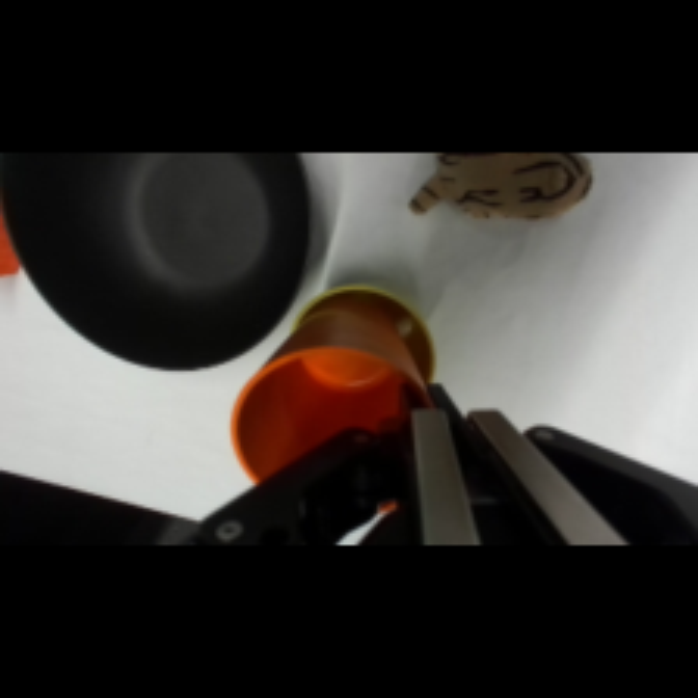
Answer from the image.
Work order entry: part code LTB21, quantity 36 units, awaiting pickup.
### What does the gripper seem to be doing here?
Gripping or moving an orange cup

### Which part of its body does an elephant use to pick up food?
Its trunk

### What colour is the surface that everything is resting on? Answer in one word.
White

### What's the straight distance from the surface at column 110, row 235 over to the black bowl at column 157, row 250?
About 2.8 centimeters apart.

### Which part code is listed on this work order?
The part code listed is LTB21.

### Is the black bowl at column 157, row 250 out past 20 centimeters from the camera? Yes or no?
yes

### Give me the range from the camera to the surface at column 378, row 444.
Its depth is about 10.9 centimeters.

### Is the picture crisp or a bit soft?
A bit soft and blurry

